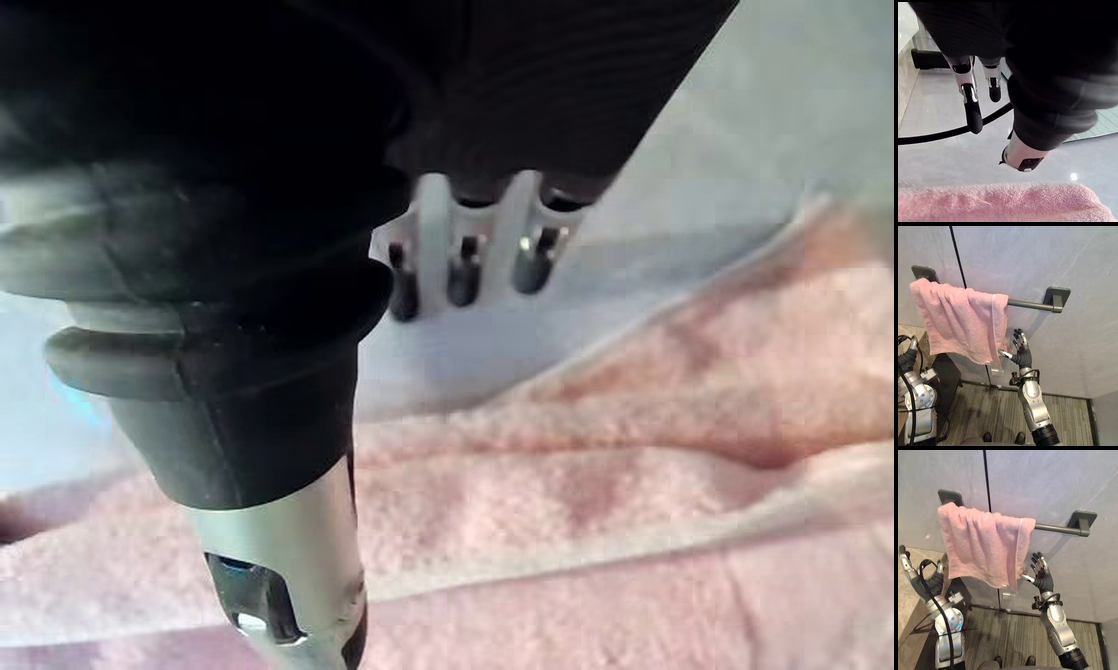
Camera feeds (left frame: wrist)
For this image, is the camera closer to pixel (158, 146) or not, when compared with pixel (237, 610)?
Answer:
Yes.
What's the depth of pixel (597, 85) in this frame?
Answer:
6.4 centimetres.
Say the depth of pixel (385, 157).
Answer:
6.0 centimetres.
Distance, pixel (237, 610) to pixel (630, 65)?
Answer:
11.2 centimetres.
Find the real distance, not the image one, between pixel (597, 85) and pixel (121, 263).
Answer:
6.9 centimetres.
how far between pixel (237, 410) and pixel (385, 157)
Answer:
4.2 centimetres.
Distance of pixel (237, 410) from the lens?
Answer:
6.0 centimetres.
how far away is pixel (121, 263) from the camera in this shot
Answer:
4.6 centimetres.
